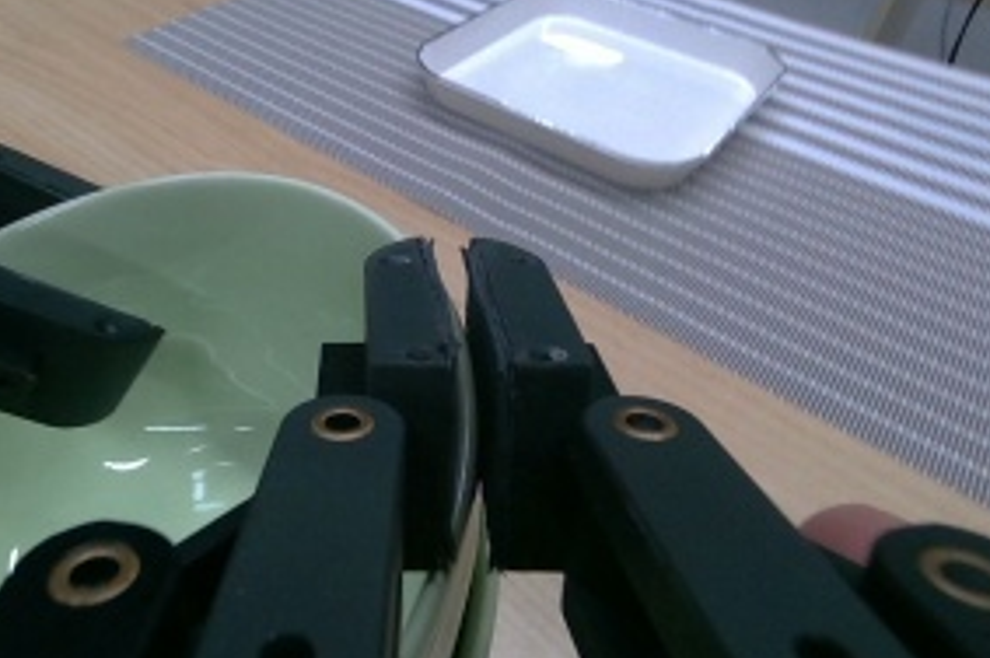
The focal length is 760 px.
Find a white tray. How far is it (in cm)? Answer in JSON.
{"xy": [603, 78], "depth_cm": 40.1}
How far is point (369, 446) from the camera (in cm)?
6.7
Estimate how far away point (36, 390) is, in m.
0.11
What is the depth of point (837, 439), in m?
0.24
